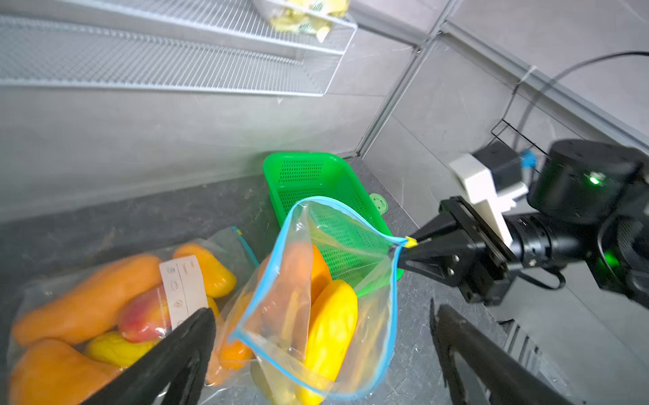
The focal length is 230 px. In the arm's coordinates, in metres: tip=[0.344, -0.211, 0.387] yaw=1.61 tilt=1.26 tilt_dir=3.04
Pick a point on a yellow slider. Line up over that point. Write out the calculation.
Yellow slider: pixel (409, 242)
Where the gripper would land: (228, 398)
Offset right in the picture ~ 0.127 m
Offset up in the picture ~ 0.105 m
Picture right, in the arm's axes = (cos(yaw), sin(yaw)) = (cos(1.61), sin(1.61)) = (-0.039, 0.999)
Picture up, in the arm's axes = (-sin(yaw), cos(yaw)) = (-0.999, -0.039)
Move = offset right * picture right + offset up * picture up = 0.127 * (-0.039, 0.999) + 0.105 * (-0.999, -0.039) = (-0.110, 0.123) m
New position = tip + move = (0.344, -0.211) + (-0.110, 0.123) = (0.234, -0.088) m
Distance to move = sqrt((-0.110)**2 + 0.123**2) = 0.165 m
Lined up to begin with (within 0.02 m)? 0.165 >= 0.02, so no
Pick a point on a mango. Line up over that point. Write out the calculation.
Mango: pixel (330, 323)
Where the gripper would land: (228, 398)
Offset right in the picture ~ 0.069 m
Offset up in the picture ~ 0.045 m
Picture right, in the arm's axes = (cos(yaw), sin(yaw)) = (cos(1.61), sin(1.61)) = (-0.039, 0.999)
Picture up, in the arm's axes = (-sin(yaw), cos(yaw)) = (-0.999, -0.039)
Move = offset right * picture right + offset up * picture up = 0.069 * (-0.039, 0.999) + 0.045 * (-0.999, -0.039) = (-0.048, 0.067) m
New position = tip + move = (0.344, -0.211) + (-0.048, 0.067) = (0.296, -0.144) m
Distance to move = sqrt((-0.048)**2 + 0.067**2) = 0.082 m
Lined up to begin with (within 0.02 m)? 0.082 >= 0.02, so no
